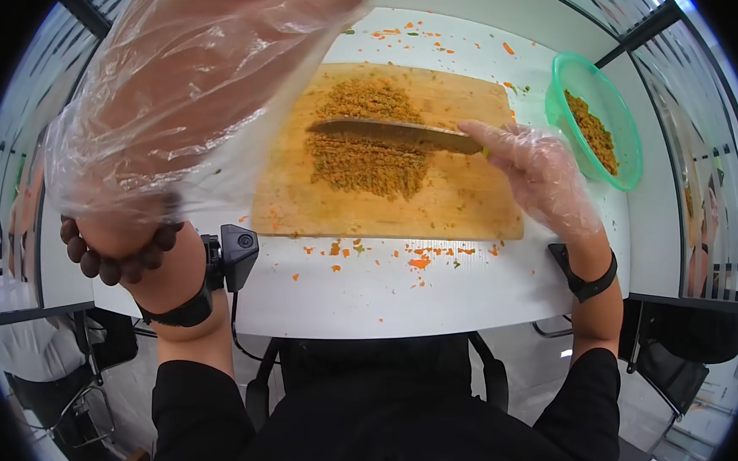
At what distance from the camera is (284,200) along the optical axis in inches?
10.47

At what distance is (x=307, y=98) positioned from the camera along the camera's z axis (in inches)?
10.92

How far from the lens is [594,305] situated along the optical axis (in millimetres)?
221

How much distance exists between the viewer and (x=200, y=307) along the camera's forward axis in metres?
0.157

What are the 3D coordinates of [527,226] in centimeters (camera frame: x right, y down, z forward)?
(20.9, -0.8, 30.0)

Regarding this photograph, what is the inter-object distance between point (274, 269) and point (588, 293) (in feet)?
1.179

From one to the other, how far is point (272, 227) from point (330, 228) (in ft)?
0.205

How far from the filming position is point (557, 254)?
0.281 m

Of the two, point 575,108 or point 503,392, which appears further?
point 503,392

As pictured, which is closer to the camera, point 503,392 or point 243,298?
point 243,298

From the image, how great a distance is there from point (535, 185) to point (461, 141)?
3.37 inches

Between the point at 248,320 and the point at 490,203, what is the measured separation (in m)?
0.315

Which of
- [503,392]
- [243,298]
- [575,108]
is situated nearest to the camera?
[243,298]

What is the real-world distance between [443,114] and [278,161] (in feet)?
0.653

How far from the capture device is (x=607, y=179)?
230mm

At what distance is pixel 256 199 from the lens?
0.265 meters

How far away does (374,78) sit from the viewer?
0.927 ft

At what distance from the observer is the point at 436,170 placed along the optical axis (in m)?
0.277

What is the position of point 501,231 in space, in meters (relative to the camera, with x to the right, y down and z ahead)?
(0.153, 0.000, 0.275)

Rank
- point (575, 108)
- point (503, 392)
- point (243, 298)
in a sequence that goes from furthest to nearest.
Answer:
point (503, 392)
point (575, 108)
point (243, 298)

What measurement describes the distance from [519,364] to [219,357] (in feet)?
4.503

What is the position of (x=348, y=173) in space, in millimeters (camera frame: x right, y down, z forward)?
(-21, -60, 267)
